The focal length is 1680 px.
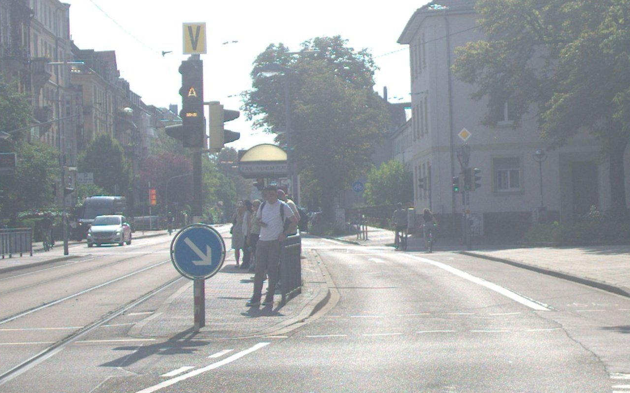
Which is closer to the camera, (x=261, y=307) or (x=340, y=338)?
(x=340, y=338)

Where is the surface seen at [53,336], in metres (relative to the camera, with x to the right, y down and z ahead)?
(-3.17, 1.69, 20.47)

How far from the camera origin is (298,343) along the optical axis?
18822 mm

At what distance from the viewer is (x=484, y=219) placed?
62588 mm

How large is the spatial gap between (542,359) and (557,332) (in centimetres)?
371

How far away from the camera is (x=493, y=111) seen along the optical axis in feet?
248

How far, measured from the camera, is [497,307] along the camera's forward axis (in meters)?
25.8

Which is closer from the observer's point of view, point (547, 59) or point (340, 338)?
point (340, 338)

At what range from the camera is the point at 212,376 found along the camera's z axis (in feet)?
49.7

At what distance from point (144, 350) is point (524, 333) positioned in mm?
4841

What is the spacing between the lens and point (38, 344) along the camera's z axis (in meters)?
19.1

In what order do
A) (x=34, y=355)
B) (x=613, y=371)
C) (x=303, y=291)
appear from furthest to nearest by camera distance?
(x=303, y=291) → (x=34, y=355) → (x=613, y=371)

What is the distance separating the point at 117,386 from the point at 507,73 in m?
55.3

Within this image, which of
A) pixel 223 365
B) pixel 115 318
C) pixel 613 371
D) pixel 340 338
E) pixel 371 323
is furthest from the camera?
pixel 115 318

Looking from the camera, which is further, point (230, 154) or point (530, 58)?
point (530, 58)

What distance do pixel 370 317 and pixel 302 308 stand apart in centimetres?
118

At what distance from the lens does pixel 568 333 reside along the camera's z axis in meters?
19.9

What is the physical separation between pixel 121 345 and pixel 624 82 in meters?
37.1

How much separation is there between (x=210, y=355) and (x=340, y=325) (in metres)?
4.48

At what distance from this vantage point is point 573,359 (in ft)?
53.9

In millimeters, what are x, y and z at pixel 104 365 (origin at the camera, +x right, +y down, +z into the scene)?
(-2011, 1612, 16119)

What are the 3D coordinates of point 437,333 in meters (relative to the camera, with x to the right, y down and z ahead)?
(1.46, 1.62, 20.00)

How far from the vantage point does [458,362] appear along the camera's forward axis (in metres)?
16.0
